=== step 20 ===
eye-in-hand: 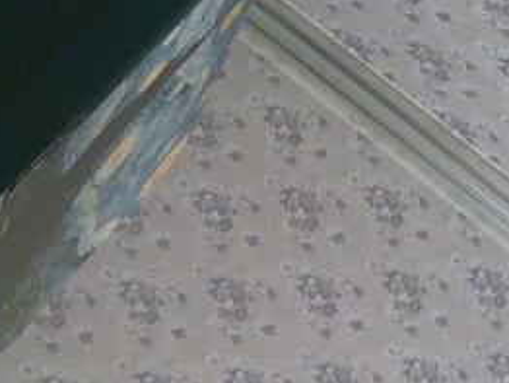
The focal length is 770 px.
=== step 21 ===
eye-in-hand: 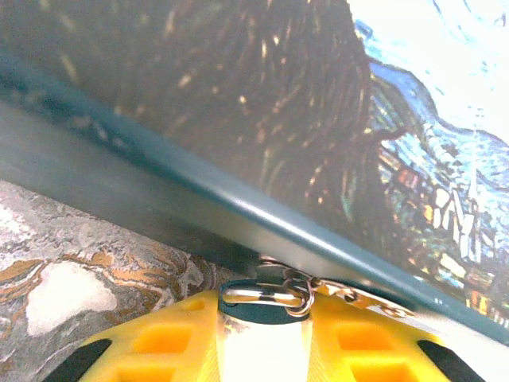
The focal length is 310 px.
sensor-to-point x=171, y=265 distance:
103 mm
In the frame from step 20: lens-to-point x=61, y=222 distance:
226 mm
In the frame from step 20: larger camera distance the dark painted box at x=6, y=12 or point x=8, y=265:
point x=8, y=265
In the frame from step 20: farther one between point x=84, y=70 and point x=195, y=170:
point x=195, y=170
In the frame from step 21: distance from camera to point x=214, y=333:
70 mm
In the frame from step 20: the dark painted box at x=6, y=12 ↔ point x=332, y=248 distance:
617 mm
